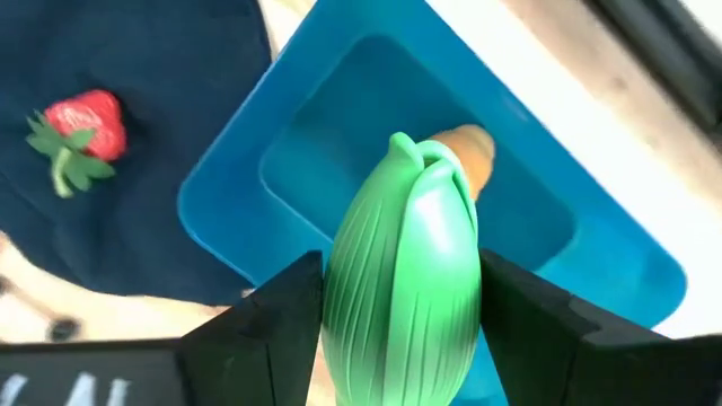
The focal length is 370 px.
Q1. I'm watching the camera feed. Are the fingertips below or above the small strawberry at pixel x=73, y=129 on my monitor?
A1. The fingertips appear below the small strawberry at pixel x=73, y=129 in the photo.

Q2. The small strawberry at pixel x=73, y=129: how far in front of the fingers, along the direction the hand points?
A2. The gripper's remaining advance to be level with the small strawberry at pixel x=73, y=129 is 71 mm.

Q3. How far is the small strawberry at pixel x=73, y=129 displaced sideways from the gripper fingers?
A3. Compared with the fingertips, the small strawberry at pixel x=73, y=129 sits off to the side by 145 mm to the left.

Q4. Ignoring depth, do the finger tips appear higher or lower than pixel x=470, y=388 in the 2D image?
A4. In the 2D image, the finger tips appear higher than pixel x=470, y=388.

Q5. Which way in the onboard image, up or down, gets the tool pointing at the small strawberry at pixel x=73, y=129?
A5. Pointing the TCP at the small strawberry at pixel x=73, y=129 means moving it in the image up.

